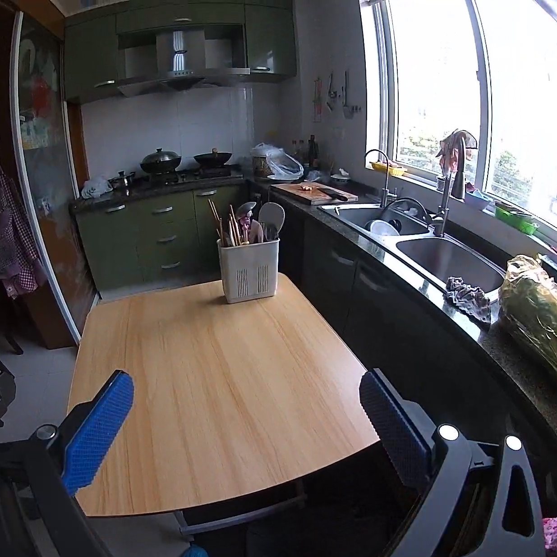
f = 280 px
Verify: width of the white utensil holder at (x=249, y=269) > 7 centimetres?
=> Yes
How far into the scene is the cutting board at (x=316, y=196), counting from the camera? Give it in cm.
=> 125.6
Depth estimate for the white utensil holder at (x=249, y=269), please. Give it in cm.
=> 67.8
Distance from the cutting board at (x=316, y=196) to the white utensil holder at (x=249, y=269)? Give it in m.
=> 0.795
